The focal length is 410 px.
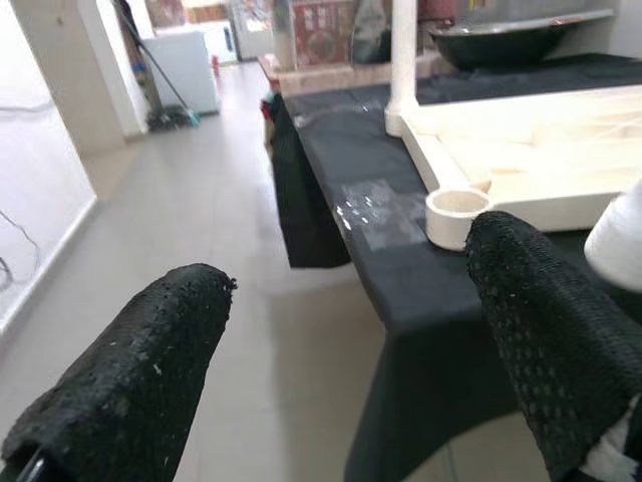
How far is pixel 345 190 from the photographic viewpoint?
1.763 feet

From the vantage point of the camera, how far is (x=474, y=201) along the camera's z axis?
0.401m

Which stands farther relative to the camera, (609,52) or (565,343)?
(609,52)

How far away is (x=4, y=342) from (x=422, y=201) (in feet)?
5.192

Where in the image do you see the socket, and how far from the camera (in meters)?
(456,213), 0.371 meters

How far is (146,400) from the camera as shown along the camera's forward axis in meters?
0.063

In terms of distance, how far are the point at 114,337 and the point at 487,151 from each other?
1.937ft

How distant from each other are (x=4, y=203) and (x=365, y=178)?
5.181ft

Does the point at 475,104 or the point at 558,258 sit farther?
the point at 475,104

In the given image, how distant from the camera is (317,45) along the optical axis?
4.431 ft

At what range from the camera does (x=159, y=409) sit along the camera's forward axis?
0.066 m

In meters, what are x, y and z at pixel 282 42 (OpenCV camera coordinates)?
(-0.150, -0.666, 1.378)

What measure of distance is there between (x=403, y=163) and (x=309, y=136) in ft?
0.769

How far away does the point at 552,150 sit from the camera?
54.0 centimetres

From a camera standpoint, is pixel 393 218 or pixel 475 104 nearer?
pixel 393 218

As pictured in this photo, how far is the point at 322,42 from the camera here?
1348 millimetres

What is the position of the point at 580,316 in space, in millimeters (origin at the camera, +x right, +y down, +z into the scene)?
(40, 12, 64)

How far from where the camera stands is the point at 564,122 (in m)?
0.569
